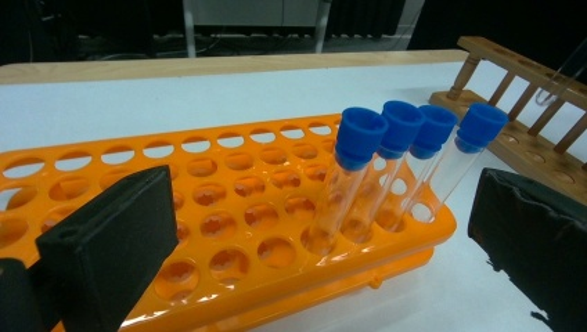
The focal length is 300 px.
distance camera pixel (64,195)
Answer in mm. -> 158 mm
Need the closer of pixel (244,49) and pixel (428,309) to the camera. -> pixel (428,309)
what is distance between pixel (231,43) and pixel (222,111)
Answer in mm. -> 1924 mm
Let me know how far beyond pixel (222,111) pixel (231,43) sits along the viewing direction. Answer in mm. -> 1724 mm
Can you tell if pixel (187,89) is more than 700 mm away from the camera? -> no
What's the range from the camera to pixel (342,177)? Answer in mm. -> 118 mm
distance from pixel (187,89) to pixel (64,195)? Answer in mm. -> 205 mm
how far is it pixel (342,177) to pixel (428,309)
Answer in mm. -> 122 mm
